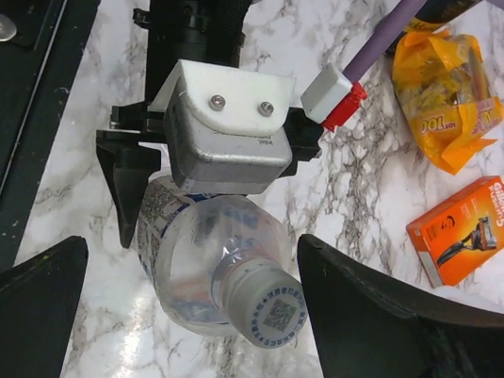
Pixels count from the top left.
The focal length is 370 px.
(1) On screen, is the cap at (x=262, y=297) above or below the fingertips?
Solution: Below.
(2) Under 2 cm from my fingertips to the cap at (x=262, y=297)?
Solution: No.
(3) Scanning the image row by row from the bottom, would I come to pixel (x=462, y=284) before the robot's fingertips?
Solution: Yes.
